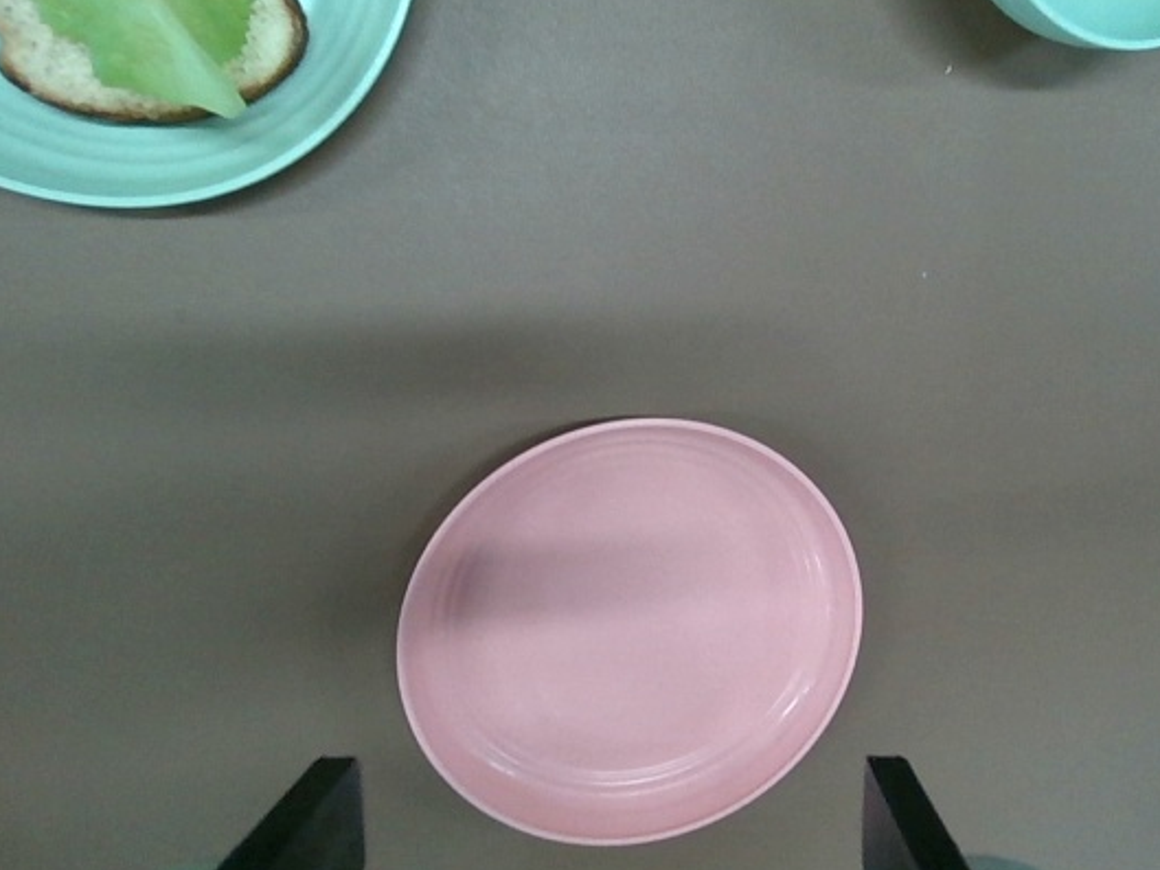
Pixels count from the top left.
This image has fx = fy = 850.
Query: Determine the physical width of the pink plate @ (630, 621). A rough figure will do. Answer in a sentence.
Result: The pink plate @ (630, 621) has a width of 8 inches.
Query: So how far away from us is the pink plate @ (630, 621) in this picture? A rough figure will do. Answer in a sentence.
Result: As far as I can tell, the pink plate @ (630, 621) is 15 inches from the camera.
